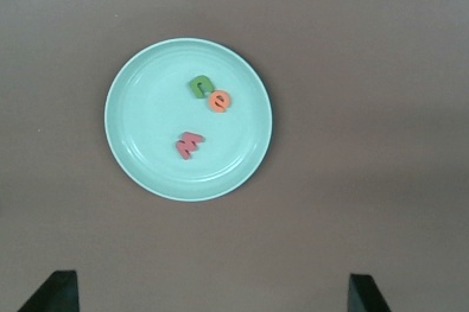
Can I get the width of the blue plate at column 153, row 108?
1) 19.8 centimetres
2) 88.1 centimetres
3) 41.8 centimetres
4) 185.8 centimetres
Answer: 1)
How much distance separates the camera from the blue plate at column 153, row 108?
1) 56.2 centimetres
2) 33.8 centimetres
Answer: 1)
